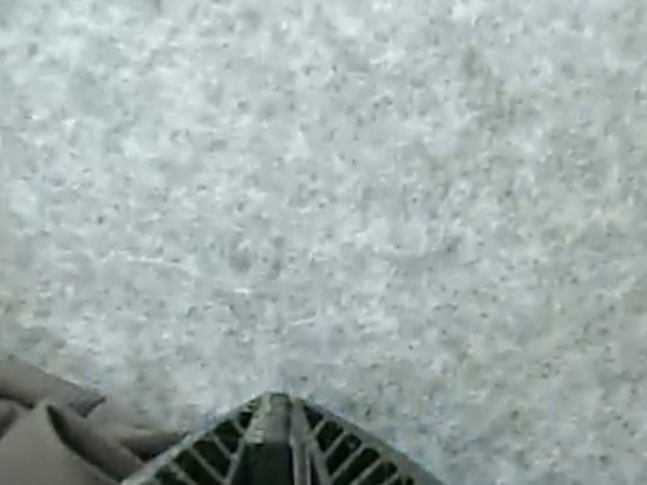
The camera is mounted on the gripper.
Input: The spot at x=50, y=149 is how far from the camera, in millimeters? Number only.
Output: 126
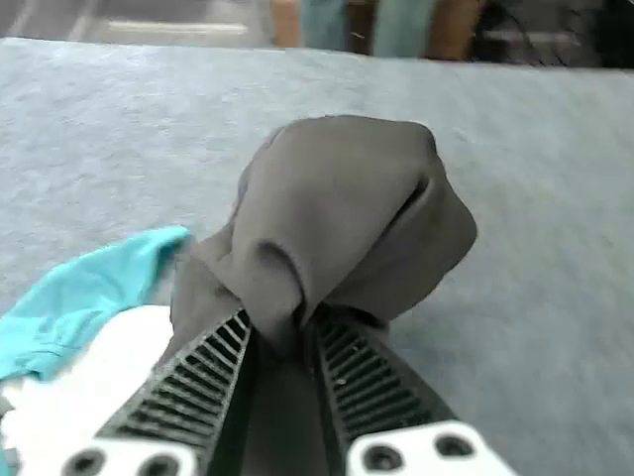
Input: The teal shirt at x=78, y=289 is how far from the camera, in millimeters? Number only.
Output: 364
